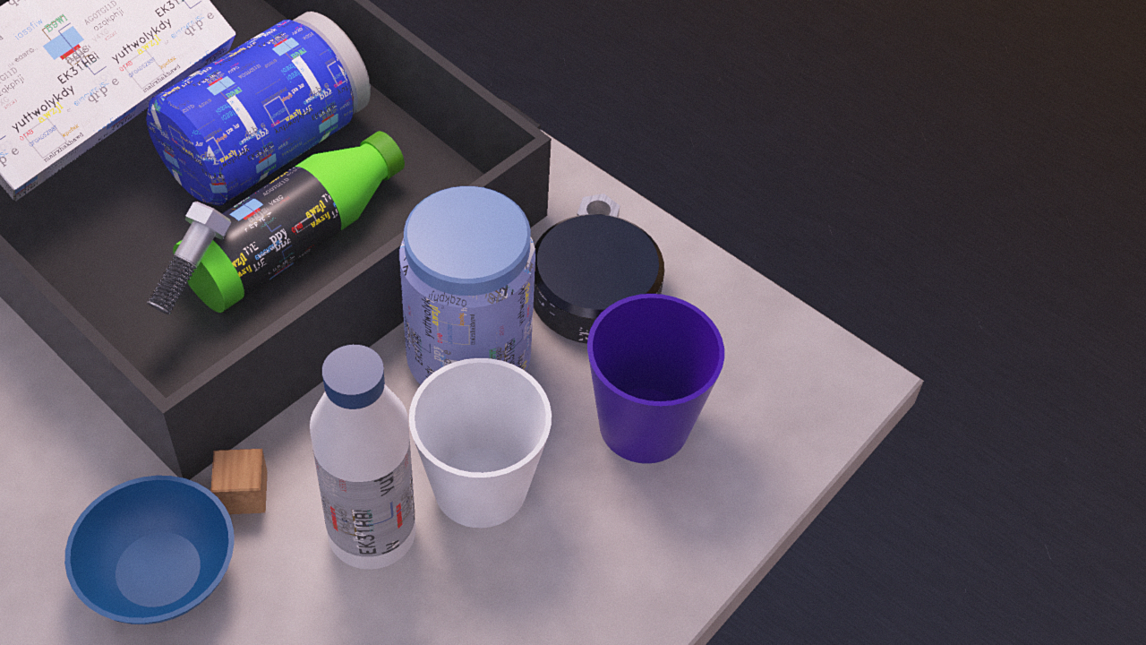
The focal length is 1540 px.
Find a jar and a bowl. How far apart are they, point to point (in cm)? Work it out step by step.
Jar: at (466, 280), depth ≈ 84.5 cm
Bowl: at (149, 549), depth ≈ 86.7 cm
Gap across the image ≈ 23.5 cm
Depth gap = 86.7 - 84.5 = 2.2 cm
Straight-line distance = √(gap across the image² + depth gap²) = √(23.5² + 2.2²) = 23.6 cm
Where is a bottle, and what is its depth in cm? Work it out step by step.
Pixel: (292, 219)
Edges: (189, 285), (396, 143)
Size in pixels = √((396 - 189)² + (285 - 143)²) = 251 px
Physical size ≈ 16.3 cm
Distance from the camera = focal length × physical size / size in pixels = 1540 × 16.3 / 251 = 100.0 cm
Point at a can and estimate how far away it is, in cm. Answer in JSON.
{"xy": [592, 270], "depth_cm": 96.3}
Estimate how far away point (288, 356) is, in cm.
89.9
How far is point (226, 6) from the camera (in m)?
1.136
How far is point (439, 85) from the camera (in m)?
1.024
